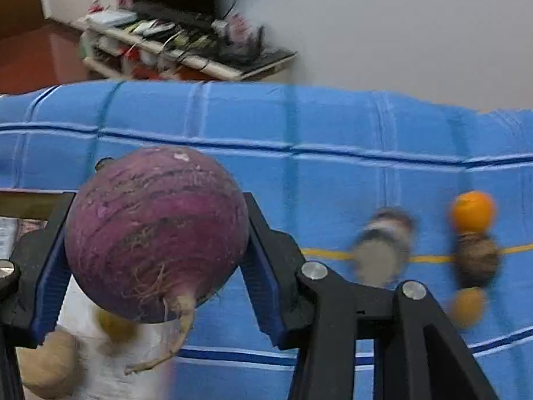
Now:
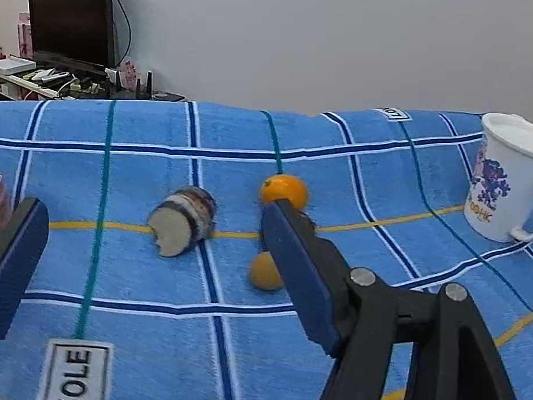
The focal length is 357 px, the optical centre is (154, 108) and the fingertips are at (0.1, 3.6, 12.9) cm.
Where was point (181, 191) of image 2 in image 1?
[386, 215]
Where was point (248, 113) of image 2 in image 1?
[428, 108]
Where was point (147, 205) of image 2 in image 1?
[338, 222]
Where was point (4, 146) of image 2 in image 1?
[159, 145]
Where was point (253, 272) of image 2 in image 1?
[458, 307]
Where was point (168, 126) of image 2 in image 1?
[354, 122]
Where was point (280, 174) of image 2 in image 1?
[471, 189]
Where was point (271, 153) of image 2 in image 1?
[457, 160]
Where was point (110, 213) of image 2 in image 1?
[304, 236]
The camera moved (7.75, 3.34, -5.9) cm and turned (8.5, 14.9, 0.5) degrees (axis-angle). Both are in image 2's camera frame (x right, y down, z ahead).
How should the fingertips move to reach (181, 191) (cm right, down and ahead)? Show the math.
Same point in image 1: (386, 215)
Lens distortion: too large to triangulate
Depth ≈ 26.0 cm
Right of the camera ≈ 2.1 cm
Down from the camera ≈ 6.2 cm
Offset = (right, down, depth) − fingertips = (2.1, 6.2, 26.0) − (0.1, 3.6, 12.9) = (2.0, 2.6, 13.1) cm
If I closed now, would that point be between the fingertips? no
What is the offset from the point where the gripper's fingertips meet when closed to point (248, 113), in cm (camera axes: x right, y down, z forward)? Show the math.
Same point in image 1: (428, 108)
Lens distortion: too large to triangulate
Depth ≈ 34.5 cm
Right of the camera ≈ 9.4 cm
Down from the camera ≈ 0.5 cm
Offset = (right, down, depth) − fingertips = (9.4, 0.5, 34.5) − (0.1, 3.6, 12.9) = (9.3, -3.1, 21.6) cm
If I closed now, would that point be between the fingertips? no
